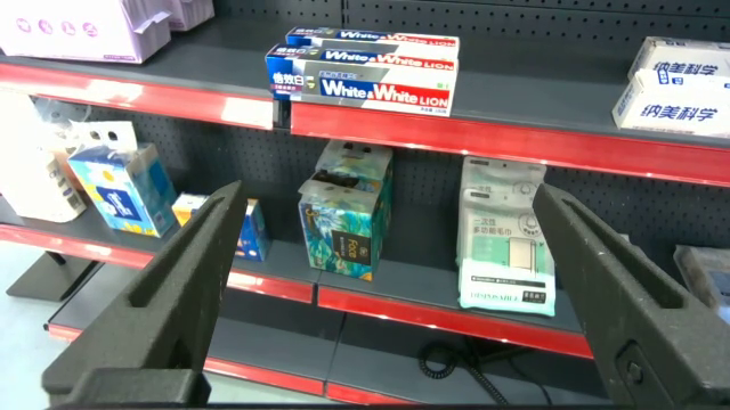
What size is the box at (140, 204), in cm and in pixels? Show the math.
True size ≈ 20.2 cm
Edge pixels: (106, 146), (160, 236)
Size in the image = √((160 − 106)² + (236 − 146)²) = 105 px
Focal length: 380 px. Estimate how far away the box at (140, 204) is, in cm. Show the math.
Distance from the camera = focal length × true size / size in the image = 380 × 20.2 / 105 = 73.1 cm
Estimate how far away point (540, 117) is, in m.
0.431
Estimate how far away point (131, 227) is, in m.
0.792
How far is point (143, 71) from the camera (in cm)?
50.3
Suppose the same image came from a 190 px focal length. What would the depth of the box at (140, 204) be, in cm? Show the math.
Distance from the camera = focal length × true size / size in the image = 190 × 20.2 / 105 = 36.6 cm
